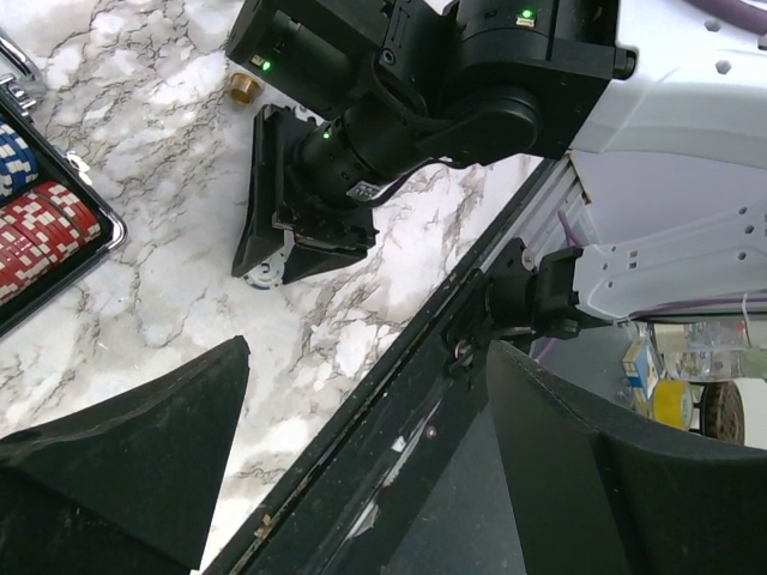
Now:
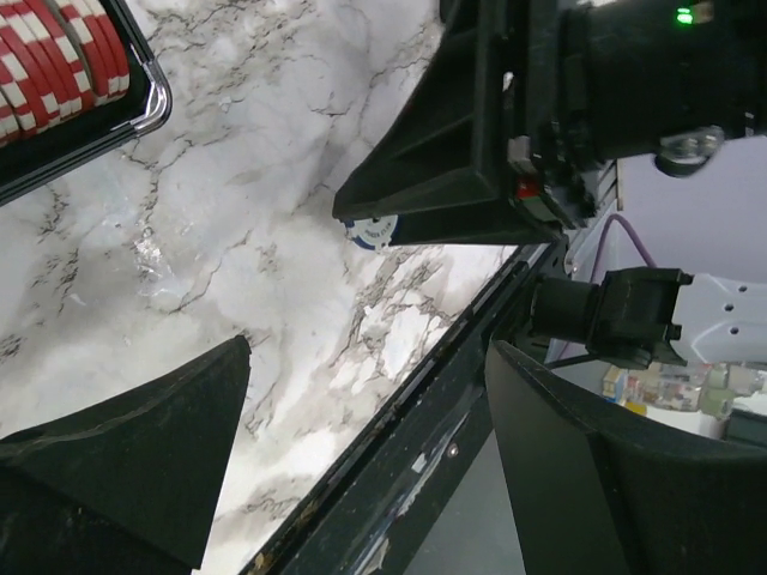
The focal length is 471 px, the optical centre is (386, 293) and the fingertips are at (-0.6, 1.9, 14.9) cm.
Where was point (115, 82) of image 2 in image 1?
[91, 228]
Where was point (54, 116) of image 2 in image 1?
[65, 252]
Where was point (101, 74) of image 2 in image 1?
[83, 227]
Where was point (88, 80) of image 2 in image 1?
[77, 232]
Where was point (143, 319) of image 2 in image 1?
[143, 352]
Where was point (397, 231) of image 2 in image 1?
[286, 271]
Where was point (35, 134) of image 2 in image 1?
[59, 263]
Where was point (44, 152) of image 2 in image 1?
[66, 270]
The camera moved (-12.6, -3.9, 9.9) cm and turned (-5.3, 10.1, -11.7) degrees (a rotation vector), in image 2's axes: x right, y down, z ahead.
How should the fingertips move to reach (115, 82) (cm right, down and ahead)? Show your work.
In image 1: (91, 228)
Lens distortion: small
With the camera's turn undone = (91, 228) rotated by (5.3, -10.1, 11.7) degrees = (-21, 92)
Parallax in x = -21 - 115 = -136 px
Pixels from centre = -21 - 386 = -407 px
Depth = (focal length · move right - pixels from centre · move ahead) / parallax = (471 · (-12.6) - (-407) · 9.9) / (-136) = (-5934.6 - (-4029.3)) / (-136) = -1905.3 / (-136) = 14.0 cm
Right of the camera ≈ -8.2 cm
Down from the camera ≈ -6.4 cm
Offset = (right, down, depth) - fingertips = (-8.2, -6.4, 14.0) - (-0.6, 1.9, 14.9) = (-7.6, -8.3, -0.9) cm
Between the fingers? no
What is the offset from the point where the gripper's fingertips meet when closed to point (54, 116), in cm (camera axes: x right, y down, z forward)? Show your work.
In image 1: (65, 252)
Lens distortion: small
With the camera's turn undone = (65, 252) rotated by (5.3, -10.1, 11.7) degrees = (-60, 112)
Parallax in x = -60 - 54 = -114 px
Pixels from centre = -60 - 386 = -446 px
Depth = (focal length · move right - pixels from centre · move ahead) / parallax = (471 · (-12.6) - (-446) · 9.9) / (-114) = (-5934.6 - (-4415.4)) / (-114) = -1519.2 / (-114) = 13.3 cm
Right of the camera ≈ -9.6 cm
Down from the camera ≈ -5.0 cm
Offset = (right, down, depth) - fingertips = (-9.6, -5.0, 13.3) - (-0.6, 1.9, 14.9) = (-9.0, -6.9, -1.6) cm
Between the fingers? no
